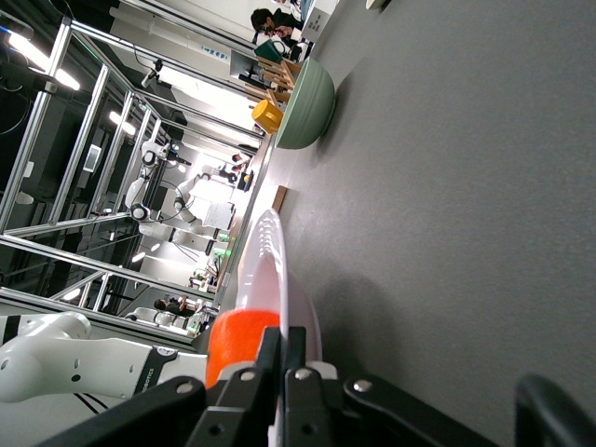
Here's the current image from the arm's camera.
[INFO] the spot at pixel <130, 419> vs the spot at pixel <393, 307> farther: the spot at pixel <393, 307>
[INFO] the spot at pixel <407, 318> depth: 163 millimetres
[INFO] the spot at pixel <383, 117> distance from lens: 286 millimetres
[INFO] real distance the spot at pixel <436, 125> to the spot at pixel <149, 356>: 715 millimetres
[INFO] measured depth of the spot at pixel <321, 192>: 401 millimetres
